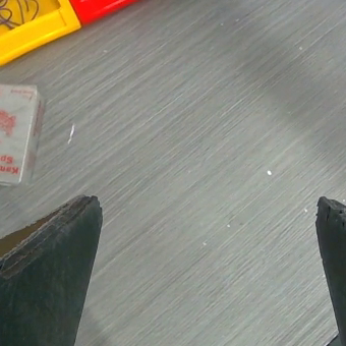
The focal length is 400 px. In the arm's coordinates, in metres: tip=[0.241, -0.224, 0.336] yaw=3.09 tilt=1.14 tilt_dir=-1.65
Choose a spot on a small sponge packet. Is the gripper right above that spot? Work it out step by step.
Small sponge packet: pixel (2, 132)
Going straight down, the gripper lands at: (189, 242)
Gap right in the picture: about -0.209 m
Gap up in the picture: about 0.116 m
Picture right, in the arm's axes = (cos(yaw), sin(yaw)) = (cos(3.09), sin(3.09)) = (-0.999, 0.052)
Picture up, in the arm's axes = (-sin(yaw), cos(yaw)) = (-0.052, -0.999)
Move = gap right * picture right + gap up * picture up = -0.209 * (-0.999, 0.052) + 0.116 * (-0.052, -0.999) = (0.203, -0.127) m
Goal = tip + move = (0.241, -0.224) + (0.203, -0.127) = (0.444, -0.351) m
Length of the move = sqrt(0.203^2 + (-0.127)^2) = 0.239 m
Lined up (within 0.02 m)? 0.239 >= 0.02, so no
